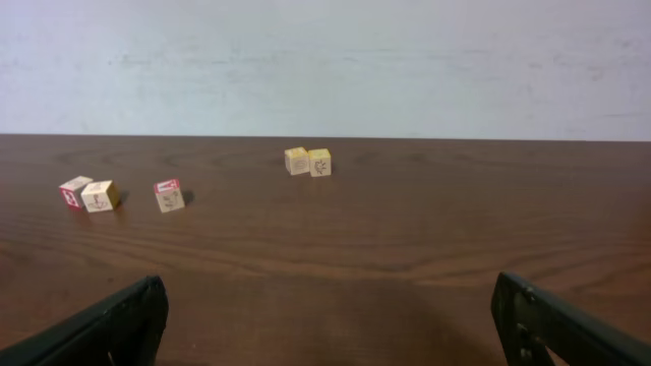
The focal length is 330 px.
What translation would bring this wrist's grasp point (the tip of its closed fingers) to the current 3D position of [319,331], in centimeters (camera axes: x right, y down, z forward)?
(-0.2, 8.8, 17.5)

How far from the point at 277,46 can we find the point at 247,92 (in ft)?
0.31

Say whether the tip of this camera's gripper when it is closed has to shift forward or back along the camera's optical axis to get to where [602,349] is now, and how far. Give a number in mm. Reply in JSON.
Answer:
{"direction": "back", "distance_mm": 36}

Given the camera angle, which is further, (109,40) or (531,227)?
(109,40)

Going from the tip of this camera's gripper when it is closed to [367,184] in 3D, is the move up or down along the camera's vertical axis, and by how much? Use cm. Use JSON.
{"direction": "up", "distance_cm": 3.1}

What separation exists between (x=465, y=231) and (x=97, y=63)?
0.66 meters

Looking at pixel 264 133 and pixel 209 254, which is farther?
pixel 264 133

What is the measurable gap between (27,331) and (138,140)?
0.41 metres

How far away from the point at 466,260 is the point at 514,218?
10.8 centimetres

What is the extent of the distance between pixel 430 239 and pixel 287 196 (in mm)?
190

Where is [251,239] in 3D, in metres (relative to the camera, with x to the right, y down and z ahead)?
(-0.080, 0.065, 0.372)

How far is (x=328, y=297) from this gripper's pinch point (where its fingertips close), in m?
0.22

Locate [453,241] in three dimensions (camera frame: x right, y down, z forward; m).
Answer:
(0.142, 0.065, 0.359)

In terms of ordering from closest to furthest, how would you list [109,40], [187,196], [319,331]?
1. [319,331]
2. [187,196]
3. [109,40]

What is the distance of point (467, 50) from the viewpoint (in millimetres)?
505

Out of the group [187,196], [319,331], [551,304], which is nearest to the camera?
[551,304]

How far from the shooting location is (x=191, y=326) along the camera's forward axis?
0.908 feet

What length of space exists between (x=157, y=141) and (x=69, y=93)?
19.6cm

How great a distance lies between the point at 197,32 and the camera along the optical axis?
21.03 inches

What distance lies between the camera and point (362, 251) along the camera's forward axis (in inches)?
13.75

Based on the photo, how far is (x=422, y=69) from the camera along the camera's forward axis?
525mm

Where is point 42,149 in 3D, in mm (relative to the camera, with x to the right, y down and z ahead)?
(-517, -59, 602)

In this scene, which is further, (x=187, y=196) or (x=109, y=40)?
(x=109, y=40)

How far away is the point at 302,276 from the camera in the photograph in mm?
323

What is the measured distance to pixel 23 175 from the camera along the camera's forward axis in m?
0.52

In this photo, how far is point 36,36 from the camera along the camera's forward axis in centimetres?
57.2

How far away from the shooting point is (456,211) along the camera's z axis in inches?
15.94
